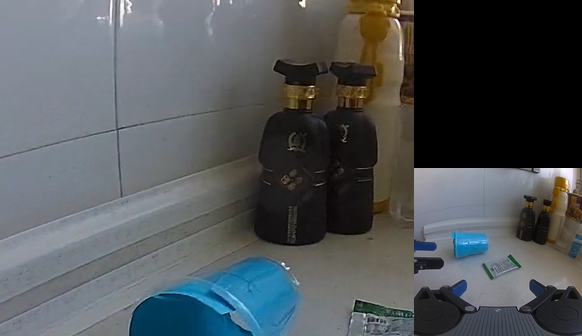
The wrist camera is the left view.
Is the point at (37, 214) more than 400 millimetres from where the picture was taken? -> No
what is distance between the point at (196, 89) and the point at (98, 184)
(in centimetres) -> 10.7 centimetres
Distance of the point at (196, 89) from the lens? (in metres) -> 0.358 metres
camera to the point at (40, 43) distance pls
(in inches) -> 10.1 inches
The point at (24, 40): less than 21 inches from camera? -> Yes
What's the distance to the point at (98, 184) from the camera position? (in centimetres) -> 30.4 centimetres
